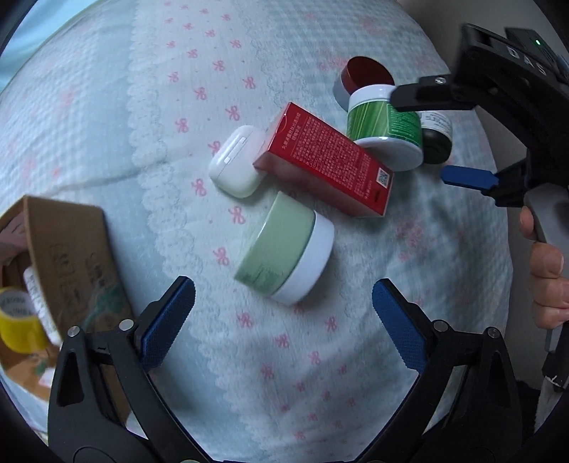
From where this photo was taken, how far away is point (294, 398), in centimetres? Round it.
Approximately 17cm
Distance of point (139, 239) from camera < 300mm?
Yes
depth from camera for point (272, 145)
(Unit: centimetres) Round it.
Approximately 13cm
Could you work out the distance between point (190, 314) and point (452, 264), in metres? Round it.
Approximately 0.29m
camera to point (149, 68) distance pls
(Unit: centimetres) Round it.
Approximately 16cm
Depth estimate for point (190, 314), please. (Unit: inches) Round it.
Approximately 7in
